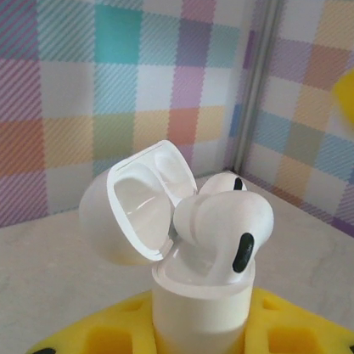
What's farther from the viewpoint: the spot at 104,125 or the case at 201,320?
Probably the spot at 104,125.
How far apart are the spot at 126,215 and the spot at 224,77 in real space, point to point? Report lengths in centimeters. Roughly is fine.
Straight line: 76 centimeters.
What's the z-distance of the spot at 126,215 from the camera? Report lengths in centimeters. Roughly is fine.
The depth is 7 centimeters.
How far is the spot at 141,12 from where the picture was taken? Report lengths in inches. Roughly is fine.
It's roughly 23 inches from the lens.
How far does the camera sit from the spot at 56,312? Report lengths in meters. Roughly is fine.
Its depth is about 0.41 meters.
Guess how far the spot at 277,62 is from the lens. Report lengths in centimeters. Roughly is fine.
I'd estimate 80 centimeters.
